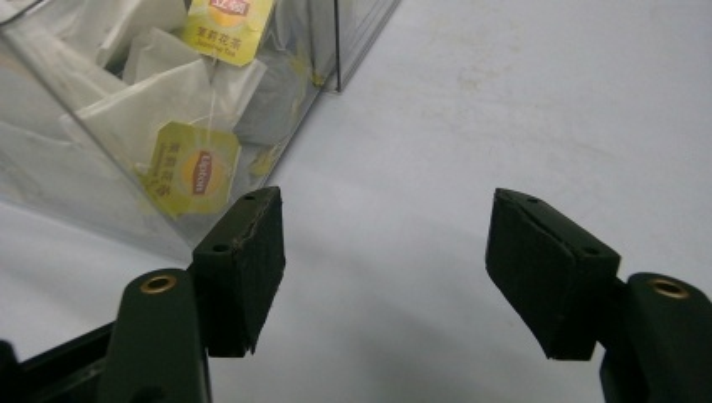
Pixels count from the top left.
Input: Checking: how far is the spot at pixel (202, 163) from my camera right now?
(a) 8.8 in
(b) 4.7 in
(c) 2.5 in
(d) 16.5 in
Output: (b)
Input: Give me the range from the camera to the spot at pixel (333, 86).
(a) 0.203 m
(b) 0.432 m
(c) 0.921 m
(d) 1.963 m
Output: (a)
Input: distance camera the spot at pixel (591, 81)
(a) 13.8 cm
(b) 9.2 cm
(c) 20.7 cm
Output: (c)
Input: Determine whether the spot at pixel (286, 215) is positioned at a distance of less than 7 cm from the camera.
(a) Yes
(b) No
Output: (b)
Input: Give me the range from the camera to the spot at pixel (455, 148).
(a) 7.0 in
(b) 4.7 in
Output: (a)
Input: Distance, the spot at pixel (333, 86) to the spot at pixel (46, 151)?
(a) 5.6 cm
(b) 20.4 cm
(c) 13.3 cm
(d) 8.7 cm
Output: (c)
